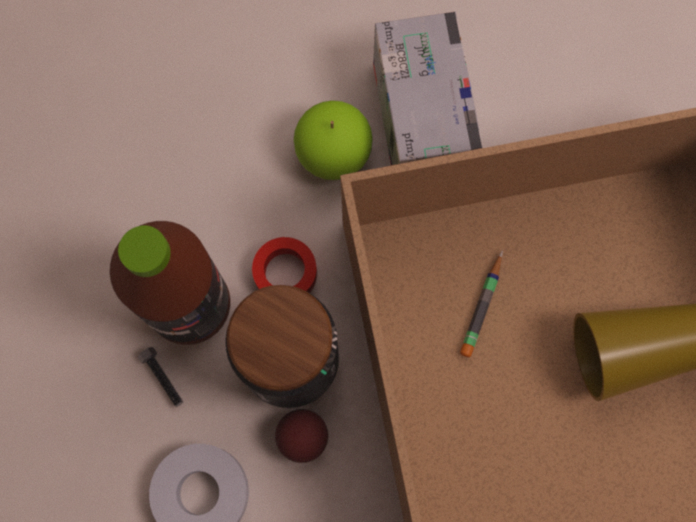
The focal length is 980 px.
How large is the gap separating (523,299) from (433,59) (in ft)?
0.656

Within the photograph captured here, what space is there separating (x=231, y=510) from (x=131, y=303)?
18.1 centimetres

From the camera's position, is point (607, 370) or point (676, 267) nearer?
point (607, 370)

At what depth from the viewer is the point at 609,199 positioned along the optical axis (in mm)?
792

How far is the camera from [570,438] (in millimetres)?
748

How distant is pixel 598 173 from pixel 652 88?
0.100 metres

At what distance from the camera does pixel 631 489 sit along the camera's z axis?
29.09 inches

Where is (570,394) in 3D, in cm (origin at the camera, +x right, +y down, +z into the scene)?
(17.2, 10.2, 75.6)

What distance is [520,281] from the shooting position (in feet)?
2.549

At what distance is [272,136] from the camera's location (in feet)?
2.657

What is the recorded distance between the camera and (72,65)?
0.826m

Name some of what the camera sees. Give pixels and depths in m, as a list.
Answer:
- ball (301, 436): 0.713 m
- pencil (481, 309): 0.763 m

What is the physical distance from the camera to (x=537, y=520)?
2.409 feet

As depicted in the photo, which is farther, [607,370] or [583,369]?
[583,369]

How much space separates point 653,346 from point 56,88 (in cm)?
51.9

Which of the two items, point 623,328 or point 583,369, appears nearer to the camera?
point 623,328

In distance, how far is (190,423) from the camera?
755 millimetres

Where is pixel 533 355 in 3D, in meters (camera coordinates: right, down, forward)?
(0.144, 0.074, 0.763)
